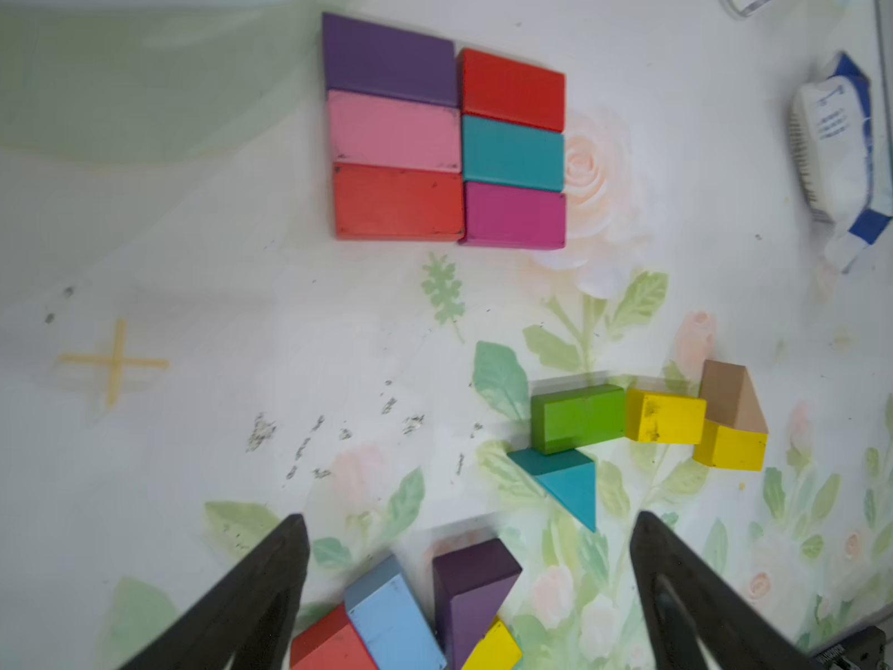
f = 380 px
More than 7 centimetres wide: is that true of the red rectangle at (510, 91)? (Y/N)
N
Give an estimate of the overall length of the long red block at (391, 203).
approx. 5.9 centimetres
